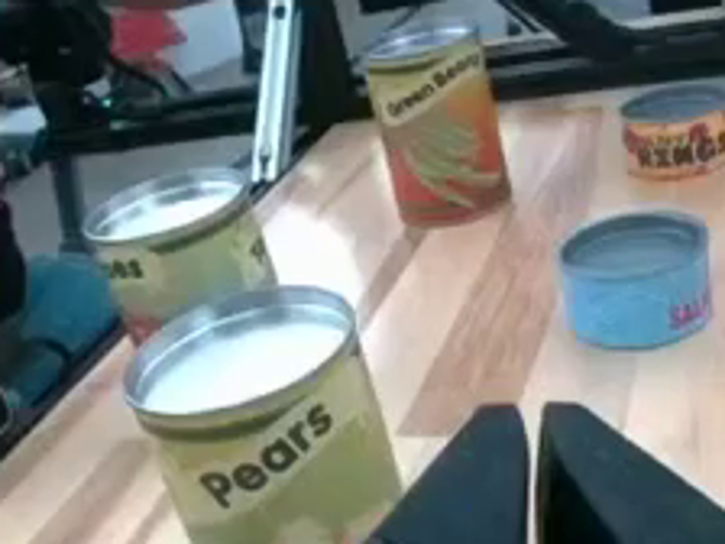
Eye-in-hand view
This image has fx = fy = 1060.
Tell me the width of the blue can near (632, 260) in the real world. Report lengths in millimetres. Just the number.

57

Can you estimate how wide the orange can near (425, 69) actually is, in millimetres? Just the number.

64

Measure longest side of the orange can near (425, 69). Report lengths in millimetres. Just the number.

106

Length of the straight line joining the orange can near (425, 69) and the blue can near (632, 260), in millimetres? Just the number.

181

